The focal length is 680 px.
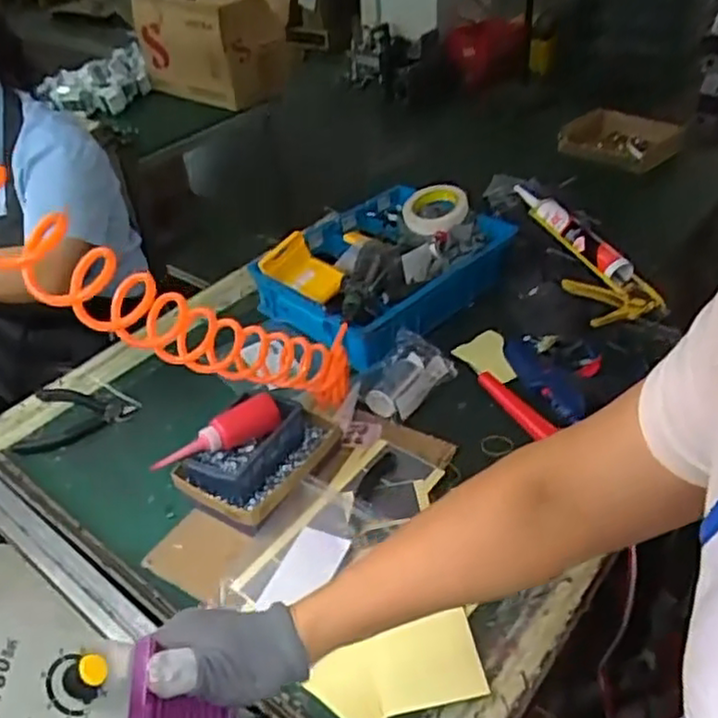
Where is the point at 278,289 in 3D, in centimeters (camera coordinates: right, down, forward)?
(-12.6, -11.0, 107.8)

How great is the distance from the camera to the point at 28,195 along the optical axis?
1.108m

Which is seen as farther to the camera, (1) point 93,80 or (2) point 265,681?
(1) point 93,80

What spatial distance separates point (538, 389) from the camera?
0.938 metres

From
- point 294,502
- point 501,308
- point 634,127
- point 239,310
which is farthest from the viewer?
point 634,127

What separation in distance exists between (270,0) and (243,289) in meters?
1.835

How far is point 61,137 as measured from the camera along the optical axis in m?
1.113

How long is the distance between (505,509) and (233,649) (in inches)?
7.74

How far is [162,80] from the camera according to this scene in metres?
2.285

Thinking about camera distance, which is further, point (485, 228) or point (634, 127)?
point (634, 127)

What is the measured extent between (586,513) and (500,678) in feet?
0.996

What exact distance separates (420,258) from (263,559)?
0.599 m

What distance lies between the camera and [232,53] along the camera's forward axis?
225.2 cm

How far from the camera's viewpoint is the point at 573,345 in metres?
1.038

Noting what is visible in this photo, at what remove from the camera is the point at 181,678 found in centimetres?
39.5

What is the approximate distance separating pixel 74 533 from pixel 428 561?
0.531 metres

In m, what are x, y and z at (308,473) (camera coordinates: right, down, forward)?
(-0.061, 0.138, 0.829)

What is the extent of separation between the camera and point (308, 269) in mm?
1118

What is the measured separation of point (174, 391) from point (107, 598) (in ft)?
0.997

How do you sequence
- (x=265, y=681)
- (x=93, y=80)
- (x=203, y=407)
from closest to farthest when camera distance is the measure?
(x=265, y=681)
(x=203, y=407)
(x=93, y=80)

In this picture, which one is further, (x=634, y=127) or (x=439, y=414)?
(x=634, y=127)

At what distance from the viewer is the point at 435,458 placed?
87.1 centimetres

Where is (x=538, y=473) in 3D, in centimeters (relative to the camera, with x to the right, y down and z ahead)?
(11.7, 7.4, 44.5)
